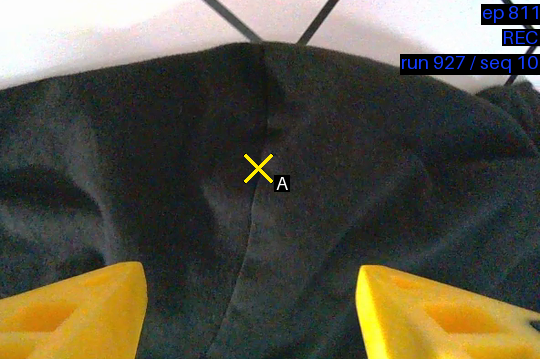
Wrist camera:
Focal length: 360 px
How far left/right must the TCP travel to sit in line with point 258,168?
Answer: For point 258,168: 3 mm right.
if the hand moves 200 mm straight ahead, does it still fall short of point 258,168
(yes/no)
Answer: no
